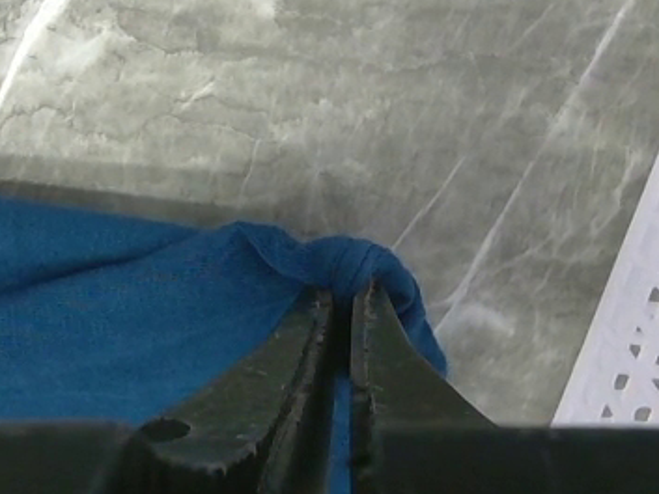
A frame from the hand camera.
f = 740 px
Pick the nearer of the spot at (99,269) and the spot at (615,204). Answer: the spot at (99,269)
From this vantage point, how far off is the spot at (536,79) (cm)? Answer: 17.4 centimeters
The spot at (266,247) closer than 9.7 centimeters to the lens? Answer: no
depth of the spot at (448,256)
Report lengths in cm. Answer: 18.8 centimeters
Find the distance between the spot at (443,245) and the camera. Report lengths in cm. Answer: 18.7 centimeters
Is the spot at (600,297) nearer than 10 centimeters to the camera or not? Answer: no
